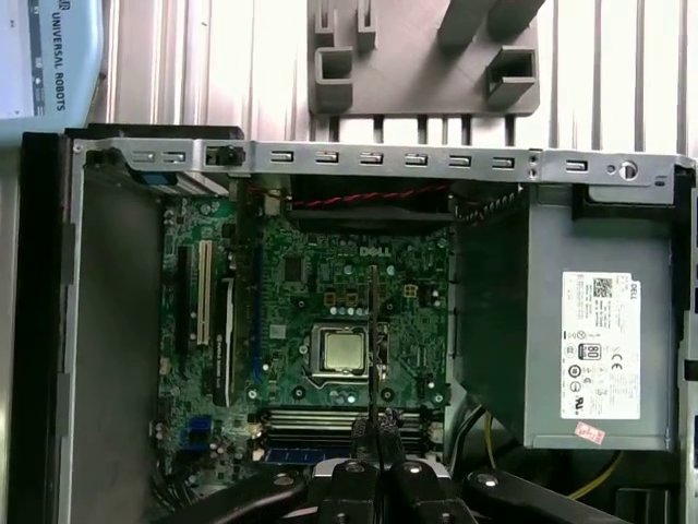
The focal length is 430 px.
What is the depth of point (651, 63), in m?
0.389
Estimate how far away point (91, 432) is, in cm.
27.4
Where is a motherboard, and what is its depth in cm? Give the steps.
Location: (267, 359)
Opposite edges: (162, 336), (446, 350)
Size in pixels = √((446 − 162)² + (350 − 336)²) = 284 px
Actual size ≈ 24.2 cm
Depth = focal length × actual size / size in pixels = 430 × 24.2 / 284 = 36.6 cm
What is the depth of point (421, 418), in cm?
36.5
